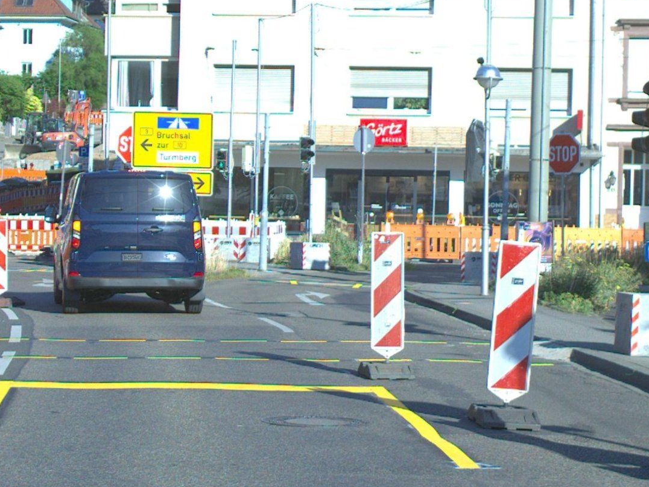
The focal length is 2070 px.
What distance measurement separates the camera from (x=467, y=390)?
17640 mm

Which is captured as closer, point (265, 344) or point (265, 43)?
point (265, 344)

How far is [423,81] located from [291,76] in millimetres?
4072

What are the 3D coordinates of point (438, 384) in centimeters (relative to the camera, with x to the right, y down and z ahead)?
(98, 121, 1789)

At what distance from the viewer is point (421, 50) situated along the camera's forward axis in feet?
206

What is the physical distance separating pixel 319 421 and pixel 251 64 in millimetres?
49595

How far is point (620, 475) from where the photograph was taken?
39.2 feet

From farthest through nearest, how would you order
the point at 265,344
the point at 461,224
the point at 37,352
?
1. the point at 461,224
2. the point at 265,344
3. the point at 37,352

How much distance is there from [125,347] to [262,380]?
422 centimetres

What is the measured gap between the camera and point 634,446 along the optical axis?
44.5 ft

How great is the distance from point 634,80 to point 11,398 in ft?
158

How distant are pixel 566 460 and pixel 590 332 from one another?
12.4 meters

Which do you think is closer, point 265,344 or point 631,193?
point 265,344

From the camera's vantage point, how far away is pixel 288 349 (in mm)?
21940

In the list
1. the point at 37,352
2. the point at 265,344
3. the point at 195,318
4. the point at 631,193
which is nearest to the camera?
the point at 37,352

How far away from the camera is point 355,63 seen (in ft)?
207

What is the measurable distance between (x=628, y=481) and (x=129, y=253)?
1660cm

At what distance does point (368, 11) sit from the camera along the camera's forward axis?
63110 millimetres

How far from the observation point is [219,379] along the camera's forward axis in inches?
699

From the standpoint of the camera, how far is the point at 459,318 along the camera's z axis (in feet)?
93.7

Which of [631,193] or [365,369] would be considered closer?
[365,369]

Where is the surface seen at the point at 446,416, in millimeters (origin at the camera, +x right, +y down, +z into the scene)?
(894, 1254, 15161)

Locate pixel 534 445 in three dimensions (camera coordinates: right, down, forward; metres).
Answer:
(1.40, 1.34, 13.85)
